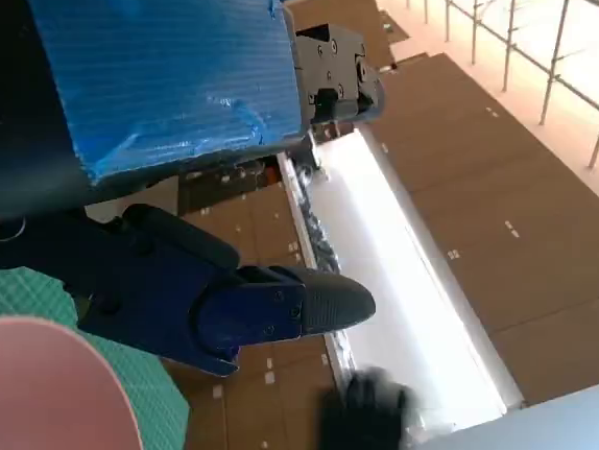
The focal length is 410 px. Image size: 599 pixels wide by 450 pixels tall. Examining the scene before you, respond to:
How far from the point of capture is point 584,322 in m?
1.76

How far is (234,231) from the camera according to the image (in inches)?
100.64

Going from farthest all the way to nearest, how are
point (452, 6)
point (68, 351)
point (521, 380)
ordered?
1. point (452, 6)
2. point (521, 380)
3. point (68, 351)

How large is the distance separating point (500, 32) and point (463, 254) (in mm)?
2441

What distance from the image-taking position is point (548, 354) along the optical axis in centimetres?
172.5

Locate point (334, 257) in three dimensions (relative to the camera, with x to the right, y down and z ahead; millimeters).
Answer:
(235, 216, 2724)

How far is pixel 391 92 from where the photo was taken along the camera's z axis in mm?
3360

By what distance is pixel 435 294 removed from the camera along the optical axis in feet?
7.66

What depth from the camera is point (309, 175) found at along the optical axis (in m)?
3.31

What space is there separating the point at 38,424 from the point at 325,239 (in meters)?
2.54

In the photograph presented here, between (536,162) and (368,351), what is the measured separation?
1.53 m

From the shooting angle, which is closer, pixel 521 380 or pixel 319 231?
pixel 521 380

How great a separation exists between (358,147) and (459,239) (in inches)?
55.49

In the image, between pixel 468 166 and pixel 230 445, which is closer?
pixel 230 445

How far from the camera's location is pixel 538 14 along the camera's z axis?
311.6cm

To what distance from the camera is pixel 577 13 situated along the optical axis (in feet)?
9.29

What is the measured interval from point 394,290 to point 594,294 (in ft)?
3.29

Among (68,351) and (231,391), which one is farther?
(231,391)

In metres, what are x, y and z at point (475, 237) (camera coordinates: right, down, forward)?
(0.972, 0.070, 2.226)

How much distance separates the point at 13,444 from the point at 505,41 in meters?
4.11

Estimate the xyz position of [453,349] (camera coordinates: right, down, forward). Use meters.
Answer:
(0.809, 0.653, 2.114)

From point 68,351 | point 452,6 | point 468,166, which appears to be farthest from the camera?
point 452,6

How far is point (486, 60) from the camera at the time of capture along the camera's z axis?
3683mm
